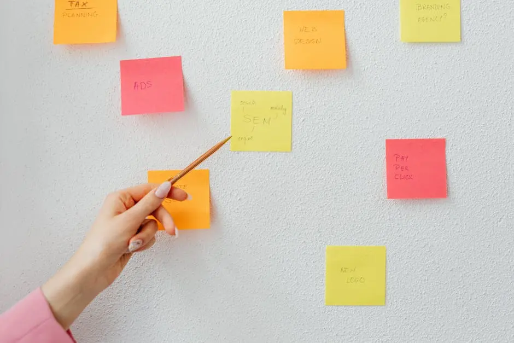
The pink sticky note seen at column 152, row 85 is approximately 3.0 in in width.
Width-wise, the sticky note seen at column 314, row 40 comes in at 2.9 in.
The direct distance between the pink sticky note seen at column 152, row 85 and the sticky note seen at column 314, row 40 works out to 8.2 in.
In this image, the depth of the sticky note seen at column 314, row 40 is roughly 30.8 in.
